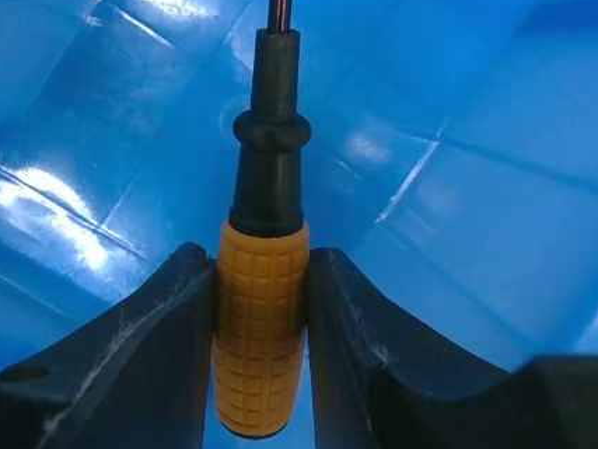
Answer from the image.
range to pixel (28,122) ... 19.7 cm.
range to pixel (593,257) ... 13.5 cm.
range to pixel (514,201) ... 17.0 cm.
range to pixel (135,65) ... 19.8 cm.
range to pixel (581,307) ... 13.1 cm.
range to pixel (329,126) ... 21.6 cm.
